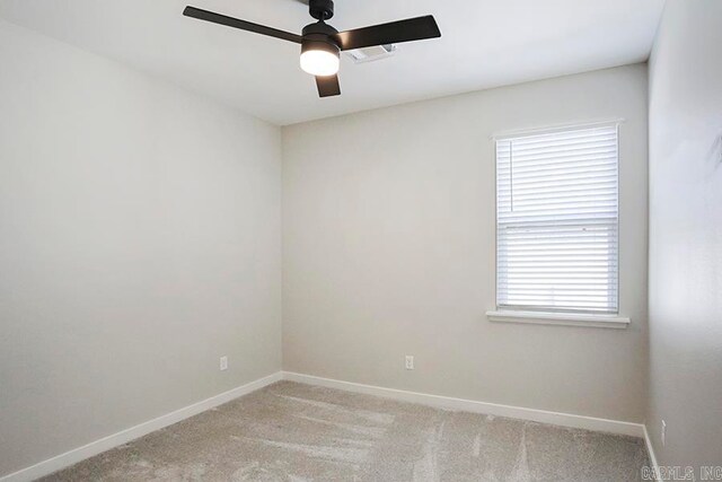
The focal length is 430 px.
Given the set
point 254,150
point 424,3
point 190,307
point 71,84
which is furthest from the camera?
point 254,150

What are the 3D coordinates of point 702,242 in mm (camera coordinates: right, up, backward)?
(1221, -4, -1528)

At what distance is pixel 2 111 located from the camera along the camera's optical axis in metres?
2.41

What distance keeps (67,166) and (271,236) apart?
199cm

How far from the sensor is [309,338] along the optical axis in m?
4.34

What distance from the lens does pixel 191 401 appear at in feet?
11.5

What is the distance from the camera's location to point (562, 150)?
324cm

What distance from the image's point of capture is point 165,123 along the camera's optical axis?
132 inches

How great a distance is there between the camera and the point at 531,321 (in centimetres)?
331

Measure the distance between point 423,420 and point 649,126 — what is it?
267 cm

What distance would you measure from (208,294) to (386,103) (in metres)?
2.30

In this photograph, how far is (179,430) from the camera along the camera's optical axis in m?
3.19

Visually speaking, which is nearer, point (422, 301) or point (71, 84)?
point (71, 84)

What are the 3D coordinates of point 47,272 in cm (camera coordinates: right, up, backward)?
(-191, -19, -260)

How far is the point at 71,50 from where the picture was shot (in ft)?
8.98

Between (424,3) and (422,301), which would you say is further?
(422,301)

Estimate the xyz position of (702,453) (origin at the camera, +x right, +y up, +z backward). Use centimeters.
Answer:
(120, -74, -150)

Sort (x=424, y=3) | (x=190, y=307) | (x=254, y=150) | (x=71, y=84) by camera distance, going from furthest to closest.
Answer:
(x=254, y=150) > (x=190, y=307) > (x=71, y=84) > (x=424, y=3)

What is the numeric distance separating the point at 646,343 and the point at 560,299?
2.01 feet

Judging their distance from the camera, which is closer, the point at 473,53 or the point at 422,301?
the point at 473,53

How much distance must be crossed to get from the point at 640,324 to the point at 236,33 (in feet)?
10.9

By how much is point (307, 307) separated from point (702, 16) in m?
3.66

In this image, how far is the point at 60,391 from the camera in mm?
2637
